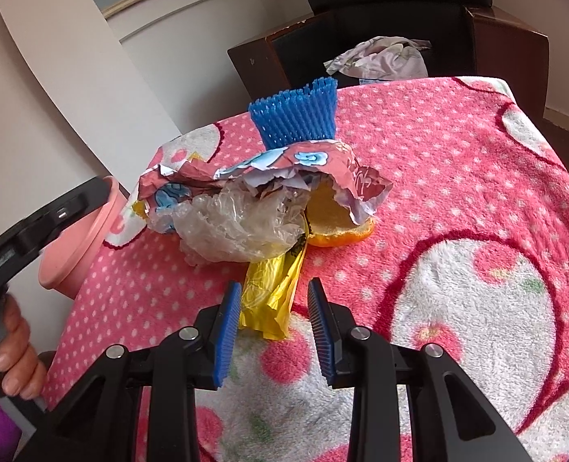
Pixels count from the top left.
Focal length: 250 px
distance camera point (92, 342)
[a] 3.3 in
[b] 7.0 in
[b]
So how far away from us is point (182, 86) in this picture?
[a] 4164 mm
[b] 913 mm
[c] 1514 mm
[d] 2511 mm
[b]
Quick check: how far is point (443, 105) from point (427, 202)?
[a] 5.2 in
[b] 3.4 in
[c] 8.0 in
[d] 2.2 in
[a]
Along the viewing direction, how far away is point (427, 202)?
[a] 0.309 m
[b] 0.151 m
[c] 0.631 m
[b]
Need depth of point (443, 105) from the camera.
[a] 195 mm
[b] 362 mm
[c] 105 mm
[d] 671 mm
[a]
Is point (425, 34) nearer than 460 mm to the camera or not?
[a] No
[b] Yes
[a]
